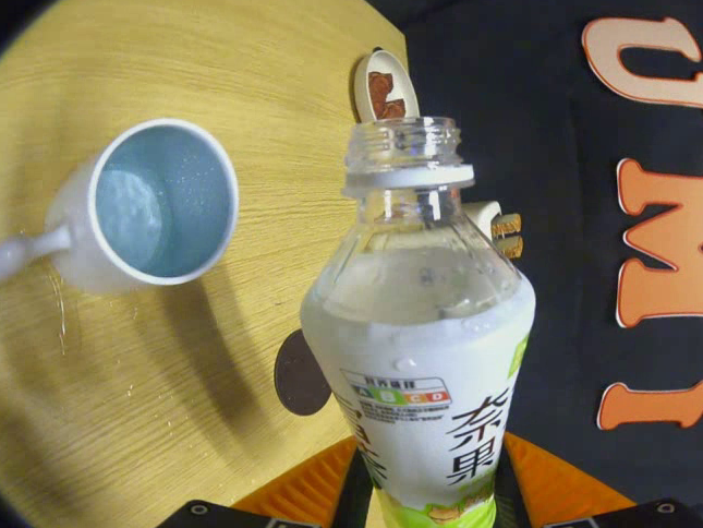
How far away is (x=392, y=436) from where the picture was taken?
84 millimetres

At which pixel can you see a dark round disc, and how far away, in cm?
(298, 374), 38.2 cm

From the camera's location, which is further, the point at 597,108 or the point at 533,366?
the point at 533,366

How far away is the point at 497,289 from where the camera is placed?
75mm

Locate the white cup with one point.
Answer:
(160, 206)

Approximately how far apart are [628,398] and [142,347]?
828 millimetres

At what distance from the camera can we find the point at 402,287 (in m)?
0.08

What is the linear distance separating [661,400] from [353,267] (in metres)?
0.82

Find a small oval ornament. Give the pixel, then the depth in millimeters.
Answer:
(383,88), 541 millimeters

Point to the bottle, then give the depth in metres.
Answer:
[426,363], 0.069 metres

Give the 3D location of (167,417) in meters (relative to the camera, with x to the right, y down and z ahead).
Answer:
(-0.160, 0.134, 0.239)

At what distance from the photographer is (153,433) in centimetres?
22.2

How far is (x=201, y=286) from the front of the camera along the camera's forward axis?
0.979 ft

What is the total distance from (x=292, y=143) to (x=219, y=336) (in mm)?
261

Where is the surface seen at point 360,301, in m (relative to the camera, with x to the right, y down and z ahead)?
(0.002, 0.009, 0.078)

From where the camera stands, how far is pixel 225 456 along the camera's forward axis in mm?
271

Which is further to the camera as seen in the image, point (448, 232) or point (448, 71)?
point (448, 71)

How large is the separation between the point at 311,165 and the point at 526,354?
1.879 feet

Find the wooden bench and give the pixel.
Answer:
(165, 26)

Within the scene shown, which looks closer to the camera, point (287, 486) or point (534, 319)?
point (287, 486)

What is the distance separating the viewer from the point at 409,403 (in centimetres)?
7.5

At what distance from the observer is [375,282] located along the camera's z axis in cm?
8.0
